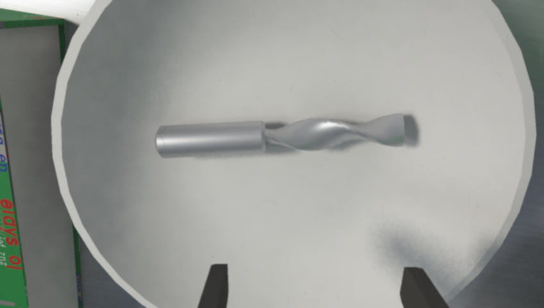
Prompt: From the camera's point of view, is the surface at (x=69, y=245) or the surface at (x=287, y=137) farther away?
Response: The surface at (x=69, y=245) is more distant.

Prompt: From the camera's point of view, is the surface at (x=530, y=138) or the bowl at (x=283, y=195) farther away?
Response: The bowl at (x=283, y=195) is more distant.

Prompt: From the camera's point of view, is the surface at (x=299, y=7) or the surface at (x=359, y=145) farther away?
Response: The surface at (x=359, y=145) is more distant.

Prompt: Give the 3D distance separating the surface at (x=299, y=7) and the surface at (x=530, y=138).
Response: About 0.080 meters.

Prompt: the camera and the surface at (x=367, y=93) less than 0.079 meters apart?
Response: No

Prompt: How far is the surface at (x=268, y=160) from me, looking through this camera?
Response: That's 0.140 meters.

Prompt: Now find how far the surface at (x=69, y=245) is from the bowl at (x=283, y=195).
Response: About 0.099 meters apart.

